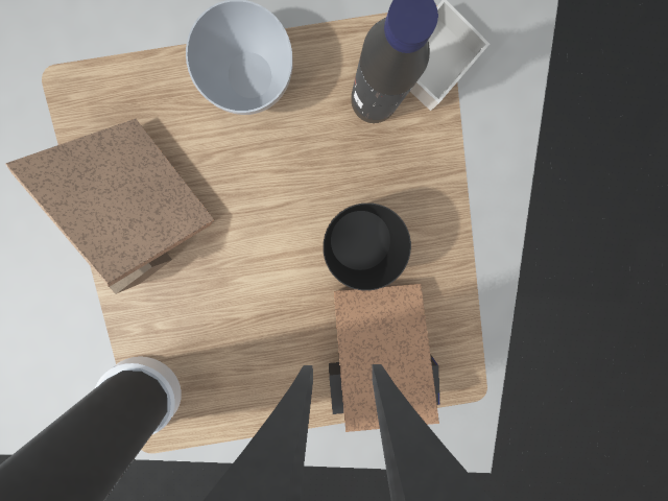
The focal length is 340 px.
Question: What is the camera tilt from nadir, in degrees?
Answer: 8 degrees

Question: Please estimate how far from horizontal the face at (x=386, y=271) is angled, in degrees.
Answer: 83 degrees

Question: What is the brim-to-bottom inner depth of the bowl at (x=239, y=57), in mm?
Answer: 44 mm

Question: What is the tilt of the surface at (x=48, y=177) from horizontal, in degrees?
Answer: 37 degrees

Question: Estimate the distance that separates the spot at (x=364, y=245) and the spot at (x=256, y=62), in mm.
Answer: 222 mm

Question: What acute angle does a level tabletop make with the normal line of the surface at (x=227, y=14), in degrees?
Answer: 14 degrees

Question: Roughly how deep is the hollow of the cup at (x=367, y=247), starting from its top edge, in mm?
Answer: 58 mm

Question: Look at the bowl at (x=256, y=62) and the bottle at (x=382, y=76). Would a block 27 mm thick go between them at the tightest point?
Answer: yes

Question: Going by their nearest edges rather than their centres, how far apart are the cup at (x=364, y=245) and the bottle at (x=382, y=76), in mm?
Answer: 85 mm

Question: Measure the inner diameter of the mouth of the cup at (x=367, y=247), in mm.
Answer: 80 mm

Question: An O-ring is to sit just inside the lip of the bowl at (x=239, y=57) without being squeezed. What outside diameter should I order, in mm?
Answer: 92 mm

